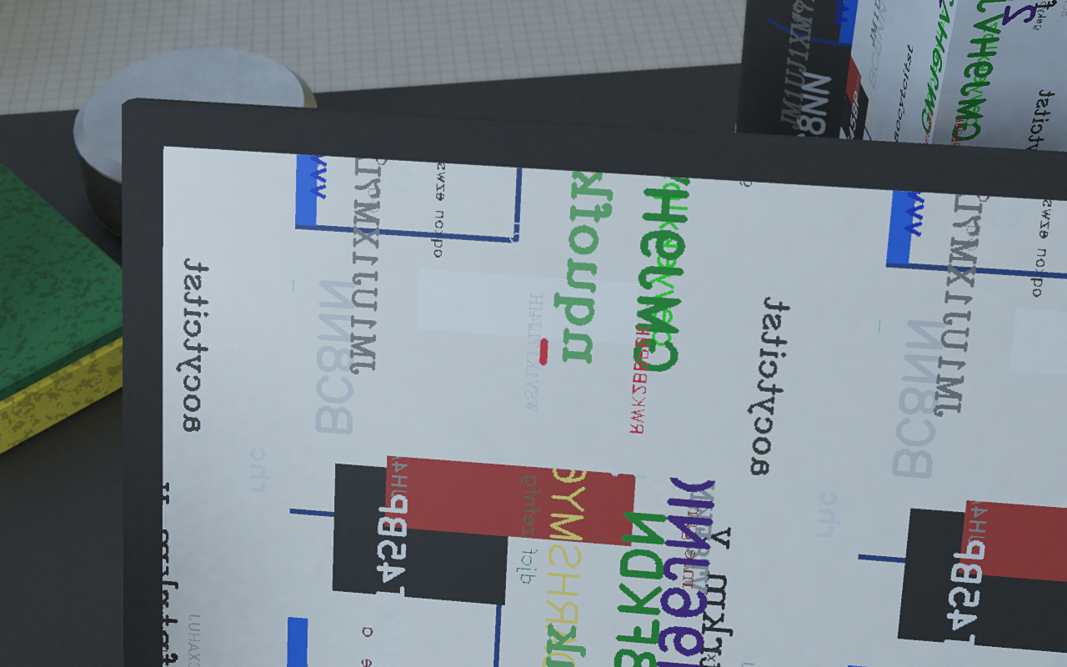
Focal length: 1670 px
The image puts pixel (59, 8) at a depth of two hundred two centimetres.
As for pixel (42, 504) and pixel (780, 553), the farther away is pixel (42, 504).
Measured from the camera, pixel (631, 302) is thirty-four centimetres away.
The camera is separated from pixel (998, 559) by thirty-four centimetres.
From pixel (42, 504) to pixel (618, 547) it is twenty-two centimetres.
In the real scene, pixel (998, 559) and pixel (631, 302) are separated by nine centimetres, point to point.
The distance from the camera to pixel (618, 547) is thirty-five centimetres.
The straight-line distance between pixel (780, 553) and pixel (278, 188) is thirteen centimetres.
